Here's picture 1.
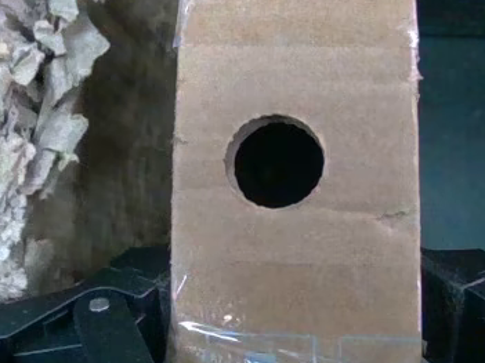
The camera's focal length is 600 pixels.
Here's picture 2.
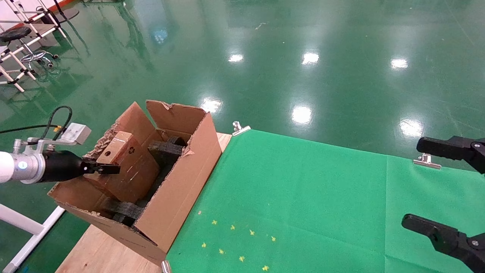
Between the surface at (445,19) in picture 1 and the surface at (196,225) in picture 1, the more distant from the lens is the surface at (445,19) in picture 1.
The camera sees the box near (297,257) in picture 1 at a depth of 4.8 inches.
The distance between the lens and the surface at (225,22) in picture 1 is 5.1 inches.
